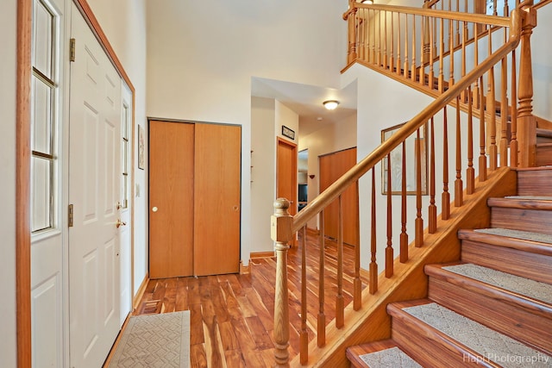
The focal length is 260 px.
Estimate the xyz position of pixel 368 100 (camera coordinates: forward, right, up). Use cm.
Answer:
(336, 119, 107)

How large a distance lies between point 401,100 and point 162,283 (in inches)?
136

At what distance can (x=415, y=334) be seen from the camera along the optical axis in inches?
48.8

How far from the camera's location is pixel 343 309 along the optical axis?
1405mm

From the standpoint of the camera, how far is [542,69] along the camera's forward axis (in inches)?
90.1

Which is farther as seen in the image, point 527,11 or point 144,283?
point 144,283

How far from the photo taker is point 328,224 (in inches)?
240

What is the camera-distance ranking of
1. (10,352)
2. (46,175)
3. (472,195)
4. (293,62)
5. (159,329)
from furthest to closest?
(293,62) → (159,329) → (472,195) → (46,175) → (10,352)

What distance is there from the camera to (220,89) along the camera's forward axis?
346 centimetres

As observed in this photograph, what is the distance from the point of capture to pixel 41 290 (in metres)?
1.00

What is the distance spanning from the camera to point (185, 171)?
3383mm

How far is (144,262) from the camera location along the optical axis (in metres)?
3.04

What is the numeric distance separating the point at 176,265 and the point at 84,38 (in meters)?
2.69

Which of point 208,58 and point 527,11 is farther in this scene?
point 208,58

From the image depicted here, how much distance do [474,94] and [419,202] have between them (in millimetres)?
1330

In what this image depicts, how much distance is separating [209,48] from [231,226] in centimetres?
235

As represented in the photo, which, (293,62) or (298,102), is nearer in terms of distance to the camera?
(293,62)

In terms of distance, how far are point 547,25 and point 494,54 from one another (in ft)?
3.68

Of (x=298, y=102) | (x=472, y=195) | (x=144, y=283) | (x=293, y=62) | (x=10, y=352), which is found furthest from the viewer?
(x=298, y=102)

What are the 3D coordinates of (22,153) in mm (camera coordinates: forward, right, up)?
(820, -790, 94)

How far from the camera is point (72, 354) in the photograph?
122cm

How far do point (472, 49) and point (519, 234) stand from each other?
2380 mm

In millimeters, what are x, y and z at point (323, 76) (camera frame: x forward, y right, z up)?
(3869, 705, 1589)
